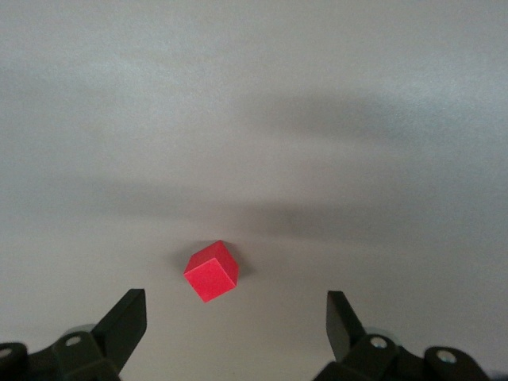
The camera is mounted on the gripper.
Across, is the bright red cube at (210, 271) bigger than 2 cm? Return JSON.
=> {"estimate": true}
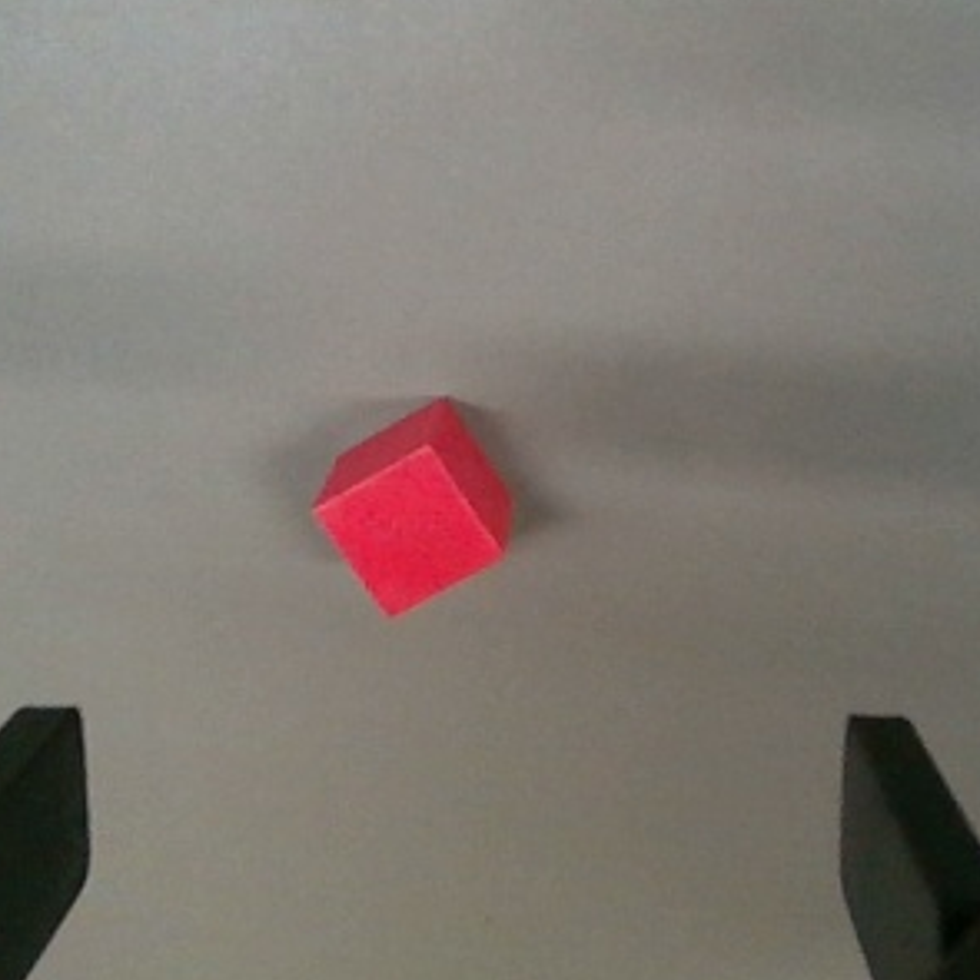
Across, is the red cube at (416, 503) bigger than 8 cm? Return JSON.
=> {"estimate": false}
